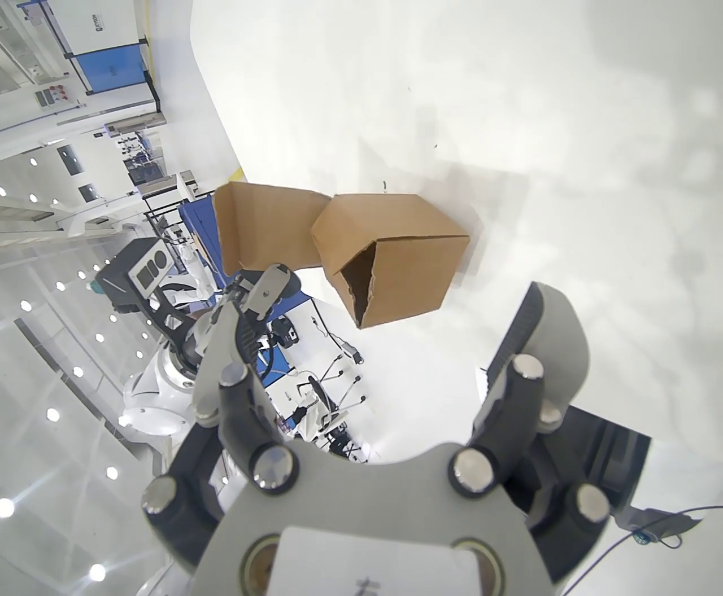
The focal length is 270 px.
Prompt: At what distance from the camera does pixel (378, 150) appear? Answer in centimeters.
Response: 26.0 centimeters

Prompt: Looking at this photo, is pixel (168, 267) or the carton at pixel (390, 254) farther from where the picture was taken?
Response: Pixel (168, 267)

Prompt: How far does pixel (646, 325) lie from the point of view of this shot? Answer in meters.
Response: 0.158 meters

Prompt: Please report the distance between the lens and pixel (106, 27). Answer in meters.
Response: 3.034 meters

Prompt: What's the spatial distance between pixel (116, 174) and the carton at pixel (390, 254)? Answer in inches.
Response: 255.0 inches

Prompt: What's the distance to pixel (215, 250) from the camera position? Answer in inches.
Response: 45.0 inches

